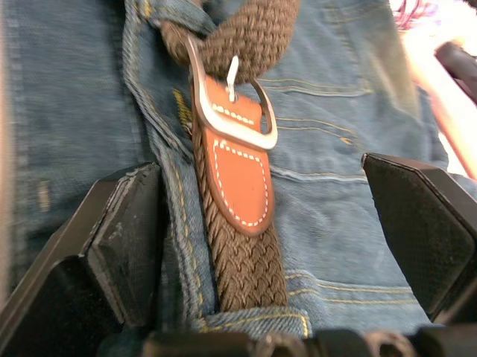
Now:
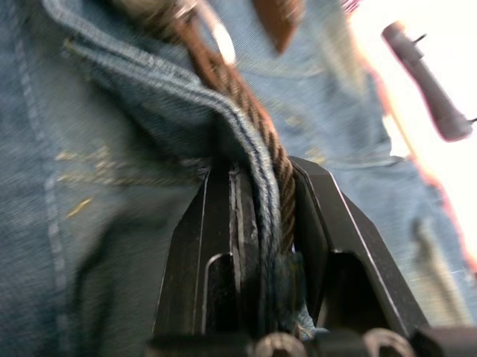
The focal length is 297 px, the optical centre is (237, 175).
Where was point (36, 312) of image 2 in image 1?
out of view
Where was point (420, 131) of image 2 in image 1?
out of view
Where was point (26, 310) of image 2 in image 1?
out of view
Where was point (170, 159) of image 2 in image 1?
hidden
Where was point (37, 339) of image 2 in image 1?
out of view
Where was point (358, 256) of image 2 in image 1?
on the gripper
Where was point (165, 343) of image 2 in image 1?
on the gripper
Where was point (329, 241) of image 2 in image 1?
on the gripper
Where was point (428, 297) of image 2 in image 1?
out of view
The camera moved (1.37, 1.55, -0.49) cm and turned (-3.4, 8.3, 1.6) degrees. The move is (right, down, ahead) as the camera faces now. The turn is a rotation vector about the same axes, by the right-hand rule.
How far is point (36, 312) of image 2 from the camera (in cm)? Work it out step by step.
In image 1: out of view, so can't triangulate
Estimated depth ≈ 7.7 cm
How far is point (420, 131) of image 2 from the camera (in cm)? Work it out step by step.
In image 1: out of view, so can't triangulate
Estimated depth ≈ 44.2 cm
